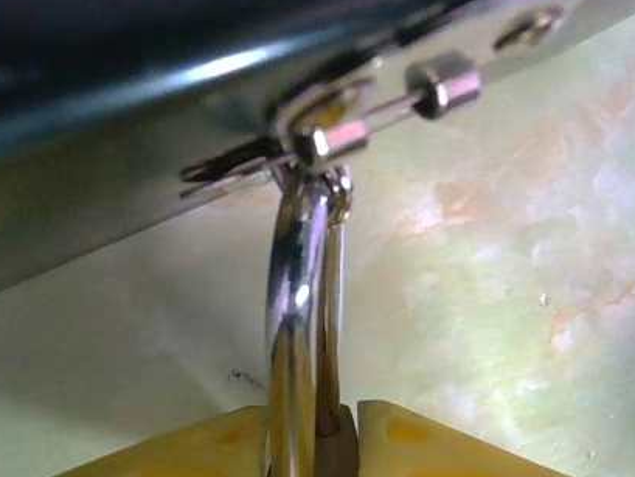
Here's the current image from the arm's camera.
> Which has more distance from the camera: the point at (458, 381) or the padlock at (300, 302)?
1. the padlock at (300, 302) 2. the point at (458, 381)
2. the point at (458, 381)
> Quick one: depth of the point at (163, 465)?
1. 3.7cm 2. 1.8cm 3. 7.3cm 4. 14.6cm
3. 7.3cm
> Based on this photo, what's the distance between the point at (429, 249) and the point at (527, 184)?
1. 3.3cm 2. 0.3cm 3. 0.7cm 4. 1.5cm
1. 3.3cm
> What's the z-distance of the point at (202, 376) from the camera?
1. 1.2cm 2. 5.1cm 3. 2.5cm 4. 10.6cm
4. 10.6cm
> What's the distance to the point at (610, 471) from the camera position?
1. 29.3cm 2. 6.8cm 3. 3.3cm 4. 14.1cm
4. 14.1cm
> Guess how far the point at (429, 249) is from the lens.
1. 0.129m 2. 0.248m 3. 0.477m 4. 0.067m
1. 0.129m
